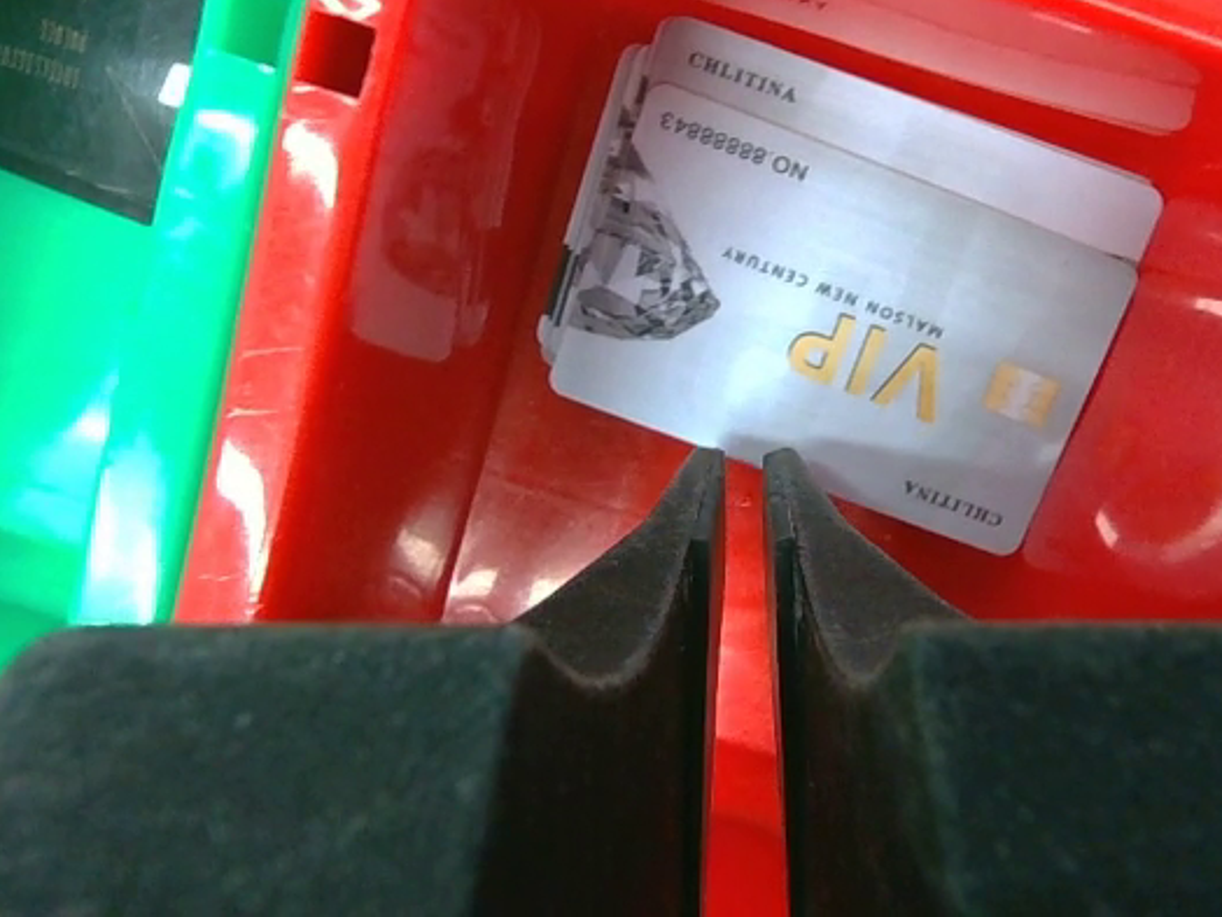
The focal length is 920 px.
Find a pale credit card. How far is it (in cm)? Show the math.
Pixel: (777, 292)
Edges: (593, 231), (1076, 416)
Apparent span = sqrt((1076 - 593)^2 + (416 - 231)^2) = 517 px
True span: about 8.6 cm
Depth = focal length * true span / apparent span = 920 * 8.6 / 517 = 15.3 cm
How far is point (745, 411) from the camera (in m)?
0.16
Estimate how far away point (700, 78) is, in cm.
14.6
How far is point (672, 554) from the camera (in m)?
0.10
